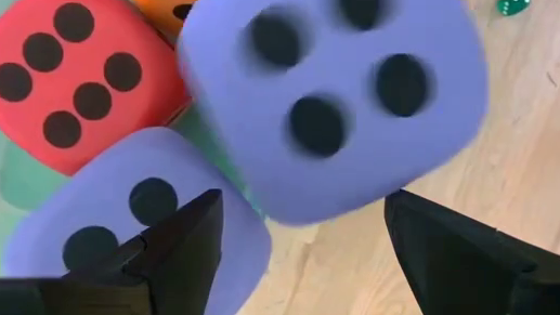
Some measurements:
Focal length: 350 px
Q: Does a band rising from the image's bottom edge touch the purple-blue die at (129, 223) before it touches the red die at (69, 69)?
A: yes
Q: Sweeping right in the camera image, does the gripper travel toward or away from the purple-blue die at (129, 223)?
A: away from
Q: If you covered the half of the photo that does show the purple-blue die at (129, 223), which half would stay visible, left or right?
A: right
